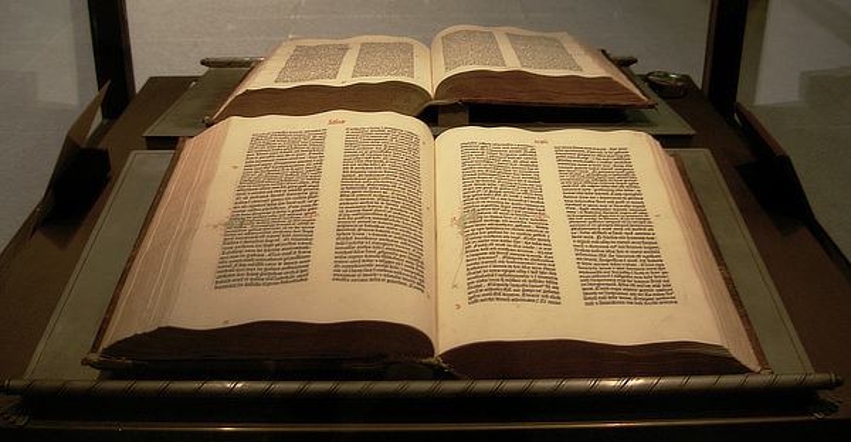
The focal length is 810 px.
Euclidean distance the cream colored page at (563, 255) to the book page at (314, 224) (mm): 277
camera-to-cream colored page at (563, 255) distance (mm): 893
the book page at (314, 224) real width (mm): 315
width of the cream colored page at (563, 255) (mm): 305
